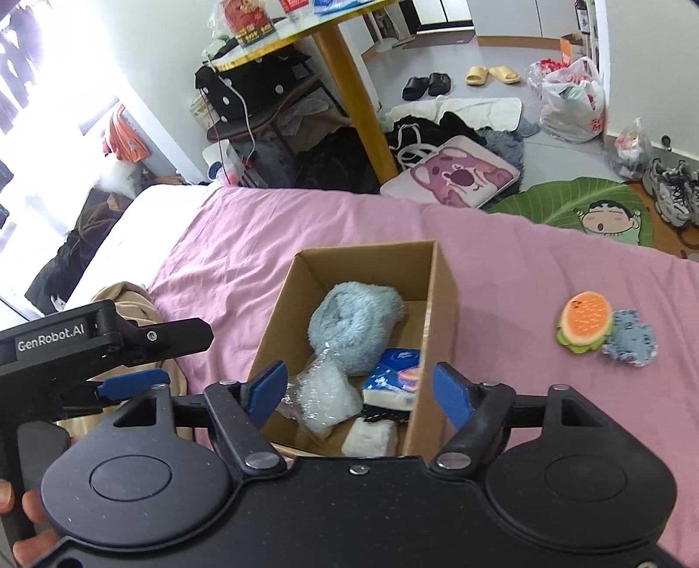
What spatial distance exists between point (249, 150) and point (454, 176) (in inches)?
29.21

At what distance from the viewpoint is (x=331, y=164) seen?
106.9 cm

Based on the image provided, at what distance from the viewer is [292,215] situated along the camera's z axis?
48.5cm

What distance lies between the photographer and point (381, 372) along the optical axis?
0.849 ft

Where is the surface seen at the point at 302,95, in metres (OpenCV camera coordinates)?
(-0.231, -0.777, 1.129)

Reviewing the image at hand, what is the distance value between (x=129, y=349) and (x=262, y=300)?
0.319 metres

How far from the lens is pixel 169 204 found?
2.409 ft

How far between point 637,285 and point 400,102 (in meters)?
1.515

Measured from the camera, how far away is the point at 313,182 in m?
1.075

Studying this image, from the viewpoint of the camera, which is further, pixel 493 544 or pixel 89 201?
pixel 89 201

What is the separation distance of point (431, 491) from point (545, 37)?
2.317 meters

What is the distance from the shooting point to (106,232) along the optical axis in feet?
4.544

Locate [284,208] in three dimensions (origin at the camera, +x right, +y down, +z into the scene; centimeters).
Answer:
(-12.1, -12.8, 50.0)

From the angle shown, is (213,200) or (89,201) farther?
(89,201)

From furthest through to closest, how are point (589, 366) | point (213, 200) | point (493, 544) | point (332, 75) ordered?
point (332, 75), point (213, 200), point (589, 366), point (493, 544)

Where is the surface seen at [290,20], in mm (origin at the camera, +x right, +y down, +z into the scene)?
(-153, -591, 525)

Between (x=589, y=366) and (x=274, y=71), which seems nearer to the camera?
(x=589, y=366)

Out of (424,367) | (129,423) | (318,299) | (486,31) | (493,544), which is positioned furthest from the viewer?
(486,31)

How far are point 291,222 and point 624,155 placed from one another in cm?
101.6

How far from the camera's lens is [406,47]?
76.83 inches

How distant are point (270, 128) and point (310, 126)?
0.329 m

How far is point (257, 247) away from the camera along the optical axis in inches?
19.12

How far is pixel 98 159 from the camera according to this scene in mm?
1543
